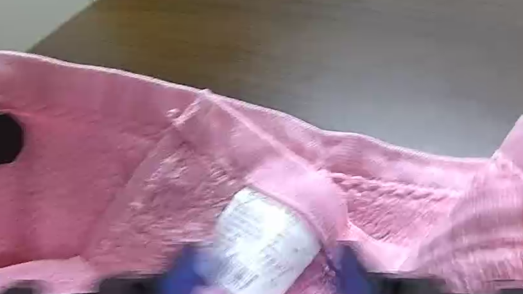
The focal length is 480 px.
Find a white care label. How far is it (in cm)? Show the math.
Pixel: (261, 246)
Edge pixels: (221, 288), (289, 209)
Size in pixels = sqrt((289 - 221)^2 + (288 - 209)^2) = 104 px
Actual size: about 3.7 cm
Depth = focal length * actual size / size in pixels = 480 * 3.7 / 104 = 17.1 cm
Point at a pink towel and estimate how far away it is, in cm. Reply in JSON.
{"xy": [126, 168], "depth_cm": 18.0}
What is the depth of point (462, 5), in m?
0.326
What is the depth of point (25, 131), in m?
0.162
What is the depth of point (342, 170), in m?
0.210
